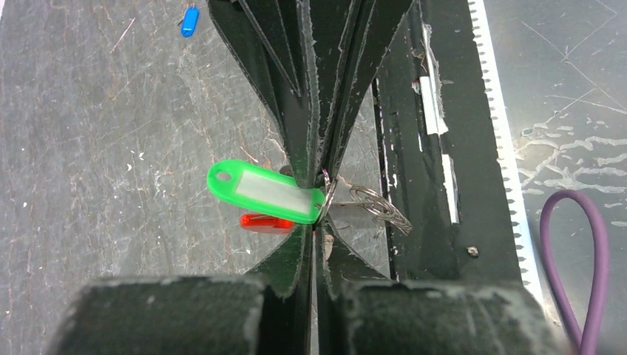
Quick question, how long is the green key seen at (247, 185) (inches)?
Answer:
approximately 2 inches
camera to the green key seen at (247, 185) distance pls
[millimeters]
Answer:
approximately 122 millimeters
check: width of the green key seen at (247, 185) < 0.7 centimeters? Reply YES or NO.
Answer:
NO
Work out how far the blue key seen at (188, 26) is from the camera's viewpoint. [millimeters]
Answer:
approximately 473 millimeters
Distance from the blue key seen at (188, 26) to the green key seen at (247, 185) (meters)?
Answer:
approximately 0.45 meters
